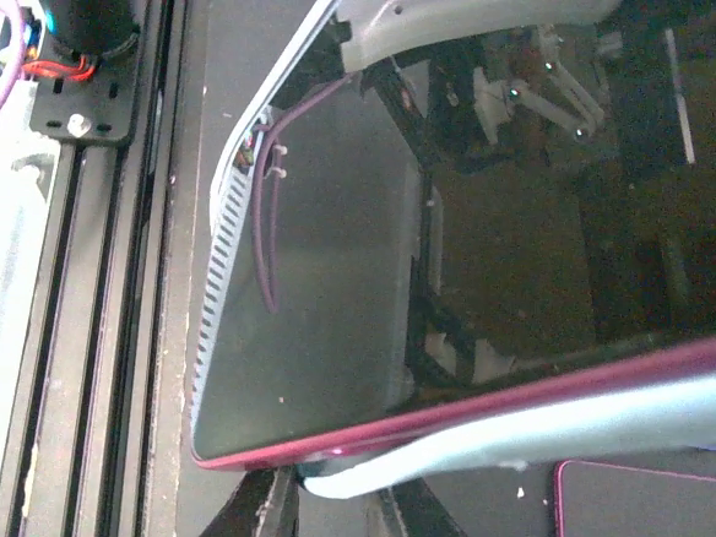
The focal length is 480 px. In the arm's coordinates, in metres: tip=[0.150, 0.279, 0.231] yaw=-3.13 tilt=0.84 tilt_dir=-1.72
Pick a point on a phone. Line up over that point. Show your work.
Phone: pixel (638, 527)
Going straight down, the gripper lands at: (268, 476)
Offset right in the picture: about 0.244 m
Offset up in the picture: about -0.032 m
Picture right, in the arm's axes = (cos(yaw), sin(yaw)) = (cos(-3.13), sin(-3.13)) = (-1.000, -0.012)
Picture up, in the arm's axes = (-sin(yaw), cos(yaw)) = (0.012, -1.000)
Move = offset right * picture right + offset up * picture up = 0.244 * (-1.000, -0.012) + (-0.032) * (0.012, -1.000) = (-0.244, 0.029) m
Goal = tip + move = (0.150, 0.279) + (-0.244, 0.029) = (-0.094, 0.308) m
Length of the move = sqrt((-0.244)^2 + 0.029^2) = 0.246 m
Lined up to begin with (within 0.02 m)? 0.246 >= 0.02, so no
